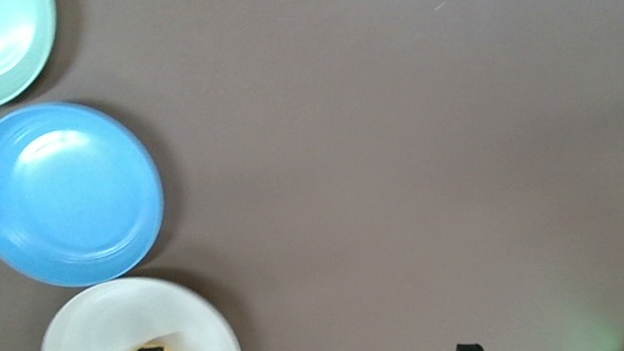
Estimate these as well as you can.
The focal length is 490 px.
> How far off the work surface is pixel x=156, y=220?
Its height is 2.2 cm.
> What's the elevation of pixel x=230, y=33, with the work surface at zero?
It's 0.0 cm up.
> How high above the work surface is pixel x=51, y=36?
It's 2.0 cm up.
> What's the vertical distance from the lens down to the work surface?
The camera is at 51.9 cm.
